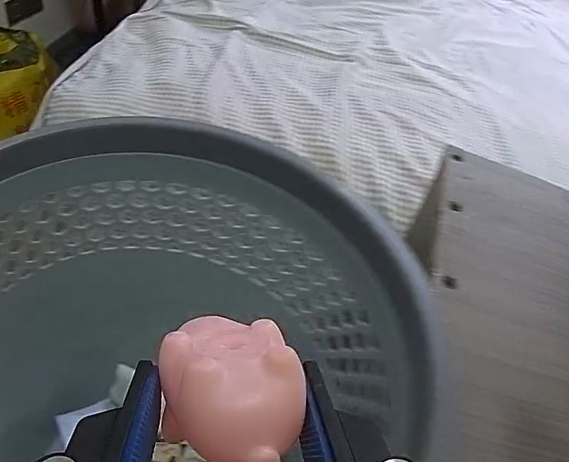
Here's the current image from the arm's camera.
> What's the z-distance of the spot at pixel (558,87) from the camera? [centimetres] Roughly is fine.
63 cm
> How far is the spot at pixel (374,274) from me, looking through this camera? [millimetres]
217 mm
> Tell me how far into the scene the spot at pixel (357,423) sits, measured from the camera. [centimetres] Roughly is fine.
9 cm
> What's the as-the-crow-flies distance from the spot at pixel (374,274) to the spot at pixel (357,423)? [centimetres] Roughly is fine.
13 cm
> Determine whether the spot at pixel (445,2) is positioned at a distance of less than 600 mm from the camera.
no
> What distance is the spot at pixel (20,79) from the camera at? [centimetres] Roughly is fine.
101 cm
